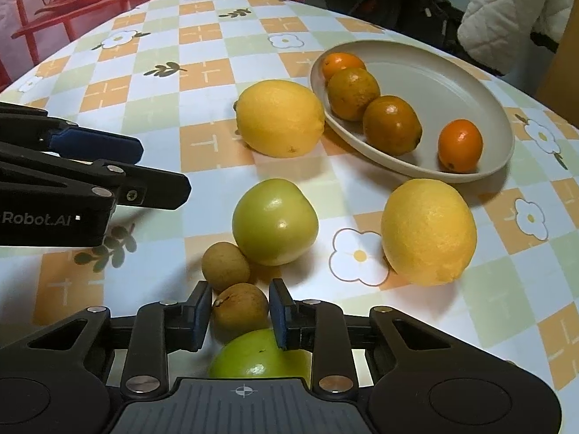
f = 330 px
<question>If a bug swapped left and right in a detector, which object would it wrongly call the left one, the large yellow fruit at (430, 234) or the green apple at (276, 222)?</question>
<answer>The large yellow fruit</answer>
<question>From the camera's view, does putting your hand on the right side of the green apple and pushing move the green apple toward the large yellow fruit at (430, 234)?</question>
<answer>No</answer>
